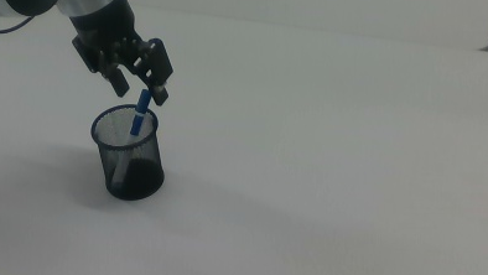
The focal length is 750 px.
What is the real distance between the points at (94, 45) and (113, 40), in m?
0.03
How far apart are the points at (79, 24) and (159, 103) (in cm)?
16.0
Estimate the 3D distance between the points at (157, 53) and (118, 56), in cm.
5.3
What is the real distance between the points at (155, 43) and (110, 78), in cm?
12.0
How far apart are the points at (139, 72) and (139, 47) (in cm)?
3.8
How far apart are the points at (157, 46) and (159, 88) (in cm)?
7.1
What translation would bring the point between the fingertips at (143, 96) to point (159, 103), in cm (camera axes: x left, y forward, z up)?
-2.1, -3.4, -0.7
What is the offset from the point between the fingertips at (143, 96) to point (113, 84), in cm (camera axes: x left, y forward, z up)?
4.1, 0.3, 1.5
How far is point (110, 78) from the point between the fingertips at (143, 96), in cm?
5.0
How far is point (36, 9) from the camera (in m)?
0.80
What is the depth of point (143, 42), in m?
0.93
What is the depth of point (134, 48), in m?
0.94
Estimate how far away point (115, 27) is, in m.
0.92
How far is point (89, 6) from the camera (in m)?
0.88
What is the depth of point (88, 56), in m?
1.01
